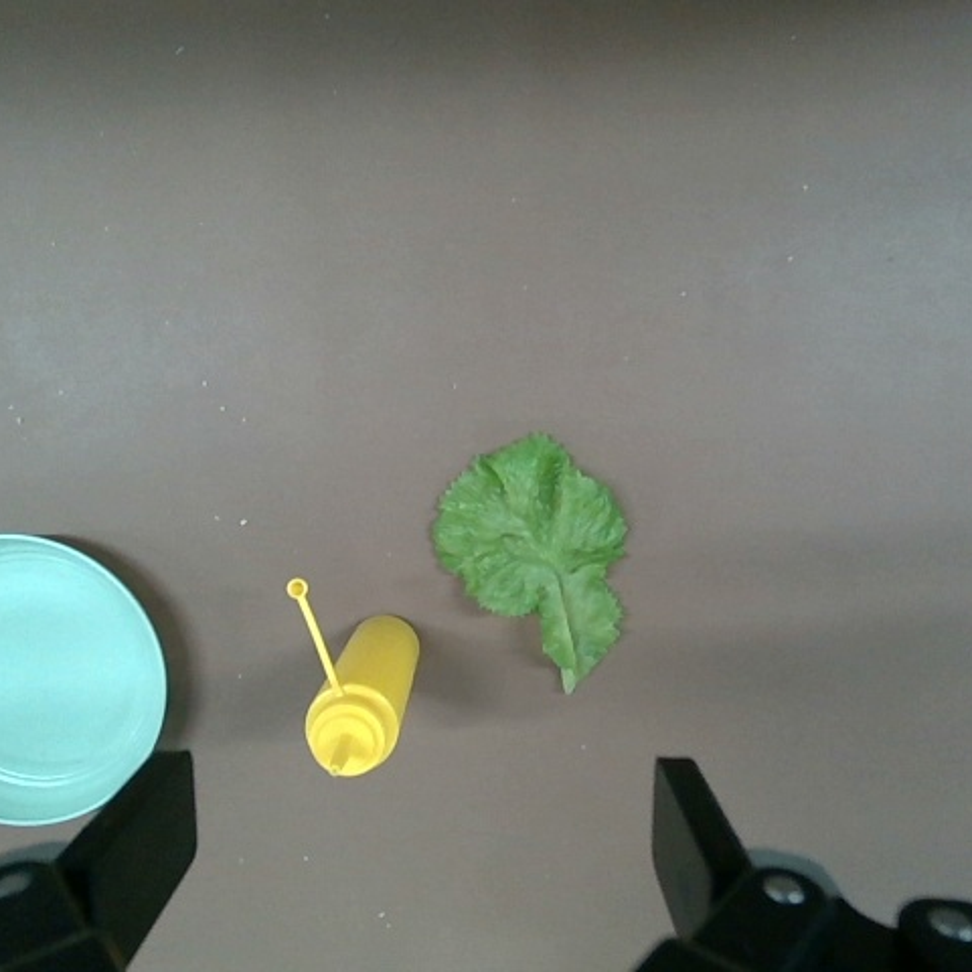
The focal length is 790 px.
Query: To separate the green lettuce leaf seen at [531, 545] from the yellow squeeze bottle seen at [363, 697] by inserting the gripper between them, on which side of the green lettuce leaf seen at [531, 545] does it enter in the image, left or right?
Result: left
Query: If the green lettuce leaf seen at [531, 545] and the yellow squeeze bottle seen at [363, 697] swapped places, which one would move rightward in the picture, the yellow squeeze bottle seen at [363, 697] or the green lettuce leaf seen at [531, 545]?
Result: the yellow squeeze bottle
